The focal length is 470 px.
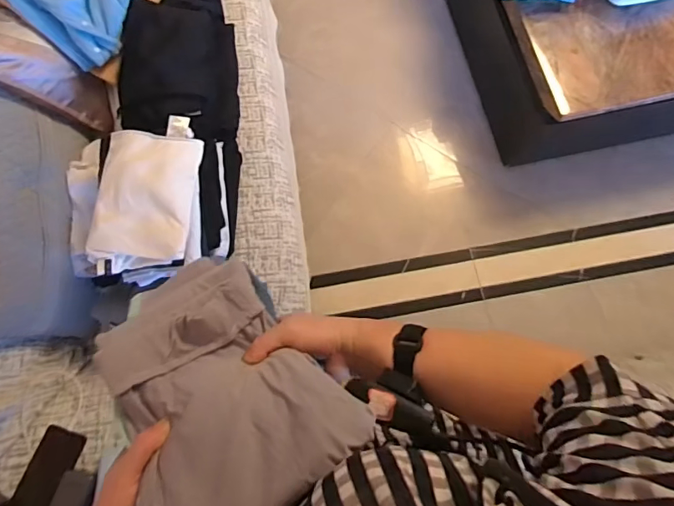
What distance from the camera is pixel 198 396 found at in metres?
0.457

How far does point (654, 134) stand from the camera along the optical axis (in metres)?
1.626

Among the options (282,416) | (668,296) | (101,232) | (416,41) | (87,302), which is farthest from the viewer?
(416,41)

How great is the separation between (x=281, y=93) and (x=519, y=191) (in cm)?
85.3

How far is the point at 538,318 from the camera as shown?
1481 millimetres

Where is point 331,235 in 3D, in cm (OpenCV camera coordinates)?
(-1.8, -6.6, 151.9)

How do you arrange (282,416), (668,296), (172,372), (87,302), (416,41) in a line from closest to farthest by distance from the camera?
(282,416)
(172,372)
(87,302)
(668,296)
(416,41)

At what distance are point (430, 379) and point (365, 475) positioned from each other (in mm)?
133

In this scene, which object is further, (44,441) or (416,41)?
(416,41)

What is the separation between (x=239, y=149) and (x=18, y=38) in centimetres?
51.8

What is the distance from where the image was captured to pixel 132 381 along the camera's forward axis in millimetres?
466

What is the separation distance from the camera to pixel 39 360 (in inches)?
37.67

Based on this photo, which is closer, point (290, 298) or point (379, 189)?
point (290, 298)

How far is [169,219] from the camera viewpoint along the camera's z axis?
0.848m

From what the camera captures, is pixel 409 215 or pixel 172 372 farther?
pixel 409 215

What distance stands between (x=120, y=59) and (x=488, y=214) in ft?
3.822

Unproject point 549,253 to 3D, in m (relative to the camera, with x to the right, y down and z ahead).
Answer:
(0.681, -0.008, 1.534)

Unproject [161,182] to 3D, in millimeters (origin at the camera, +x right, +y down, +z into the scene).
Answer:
(-325, -134, 845)

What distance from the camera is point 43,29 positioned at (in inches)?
37.57

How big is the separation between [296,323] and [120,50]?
33.60 inches

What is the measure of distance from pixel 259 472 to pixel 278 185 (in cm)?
79.4

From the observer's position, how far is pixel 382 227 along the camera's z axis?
60.17 inches

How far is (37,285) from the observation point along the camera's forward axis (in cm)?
90.9
